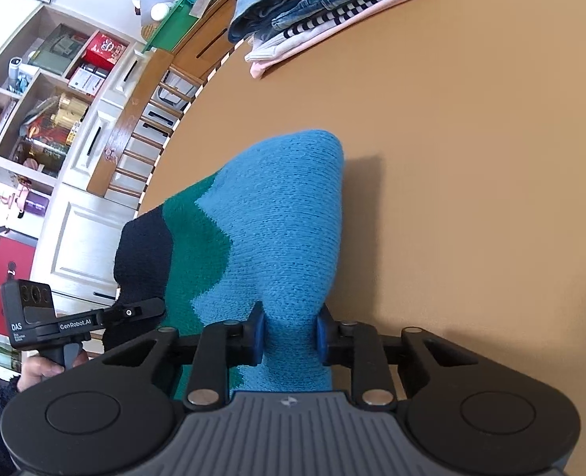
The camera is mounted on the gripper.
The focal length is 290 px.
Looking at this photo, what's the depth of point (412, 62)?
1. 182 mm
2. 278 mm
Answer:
1.
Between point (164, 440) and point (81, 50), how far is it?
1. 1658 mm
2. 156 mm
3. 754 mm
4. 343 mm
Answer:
1.
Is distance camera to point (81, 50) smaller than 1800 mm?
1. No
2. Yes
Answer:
2.
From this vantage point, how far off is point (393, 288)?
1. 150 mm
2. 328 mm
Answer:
1.
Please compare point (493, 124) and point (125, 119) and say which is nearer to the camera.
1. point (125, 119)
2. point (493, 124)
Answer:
2.
